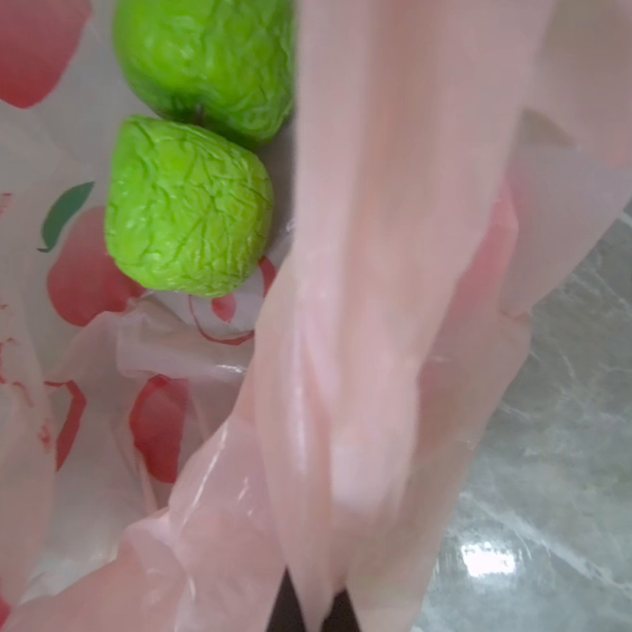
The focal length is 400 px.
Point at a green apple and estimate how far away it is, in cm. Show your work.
Location: (190, 186)
Endpoints: (109, 197), (270, 222)
Size in pixels = sqrt((270 - 109)**2 + (222 - 197)**2) = 163 px
Physical size ~ 5.9 cm
Depth = focal length * physical size / size in pixels = 400 * 5.9 / 163 = 14.5 cm
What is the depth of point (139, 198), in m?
0.140
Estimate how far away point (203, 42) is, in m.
0.130
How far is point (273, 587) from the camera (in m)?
0.111
